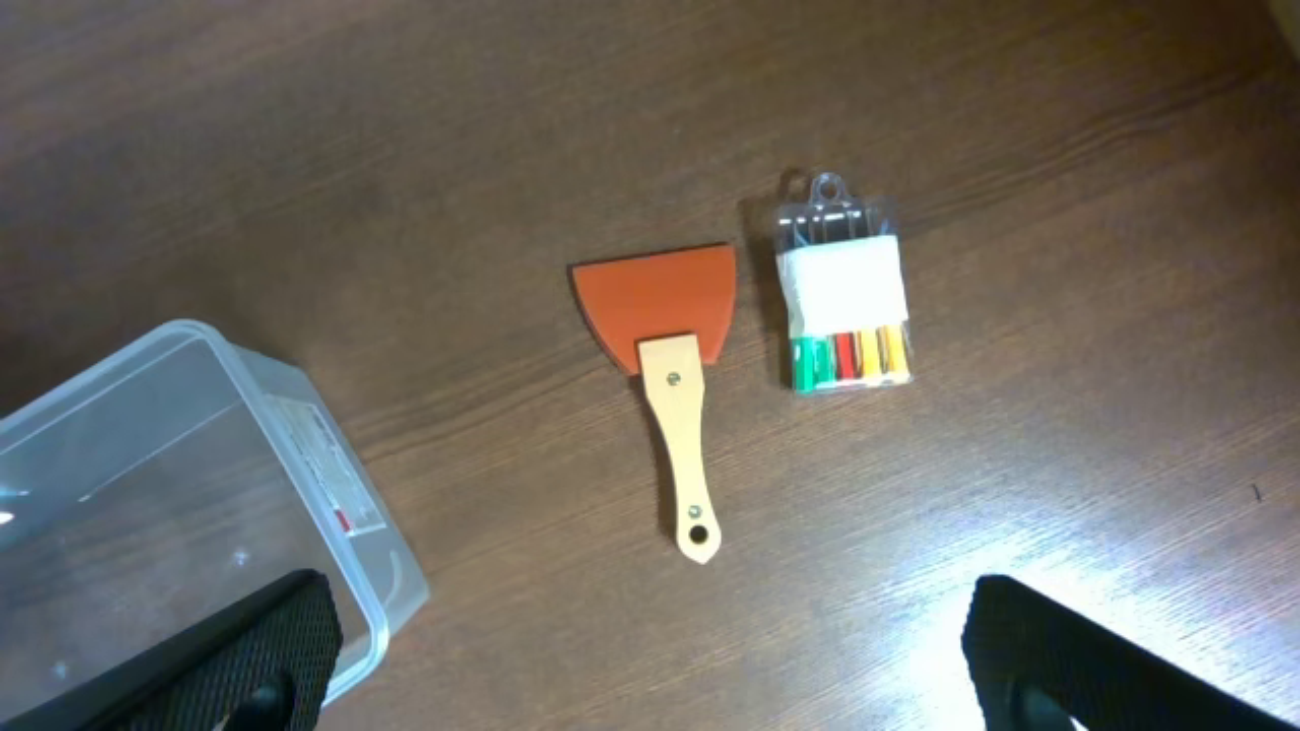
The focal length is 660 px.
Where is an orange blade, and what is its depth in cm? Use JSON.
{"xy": [657, 295], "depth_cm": 39.4}
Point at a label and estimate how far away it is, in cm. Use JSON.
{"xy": [346, 490], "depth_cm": 36.0}
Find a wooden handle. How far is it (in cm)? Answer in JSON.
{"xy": [671, 354], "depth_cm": 38.2}
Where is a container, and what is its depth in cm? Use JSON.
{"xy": [187, 488], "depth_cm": 39.0}
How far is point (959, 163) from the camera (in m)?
0.412
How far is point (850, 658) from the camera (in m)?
0.378
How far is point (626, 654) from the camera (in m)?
0.378
